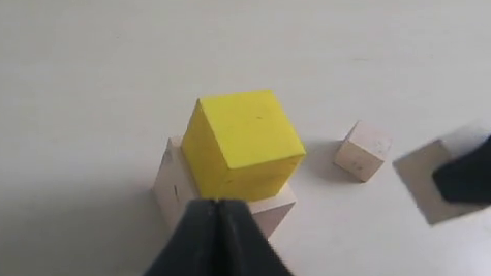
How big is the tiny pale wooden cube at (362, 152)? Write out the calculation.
Physical size ≈ 5.1 cm
Endpoints: (350, 172), (377, 131)
Apparent size = √((377 - 350)² + (172 - 131)²) = 49 px
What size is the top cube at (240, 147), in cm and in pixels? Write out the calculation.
Physical size ≈ 8.8 cm
Endpoints: (184, 154), (298, 140)
Apparent size = √((298 - 184)² + (154 - 140)²) = 115 px
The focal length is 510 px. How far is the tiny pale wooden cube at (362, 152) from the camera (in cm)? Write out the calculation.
Distance from the camera = focal length × physical size / apparent size = 510 × 5.1 / 49 = 53.1 cm
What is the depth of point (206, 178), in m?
0.359
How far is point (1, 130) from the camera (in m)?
0.458
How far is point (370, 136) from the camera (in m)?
0.518
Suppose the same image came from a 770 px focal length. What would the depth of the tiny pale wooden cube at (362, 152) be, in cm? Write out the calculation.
Distance from the camera = focal length × physical size / apparent size = 770 × 5.1 / 49 = 80.1 cm
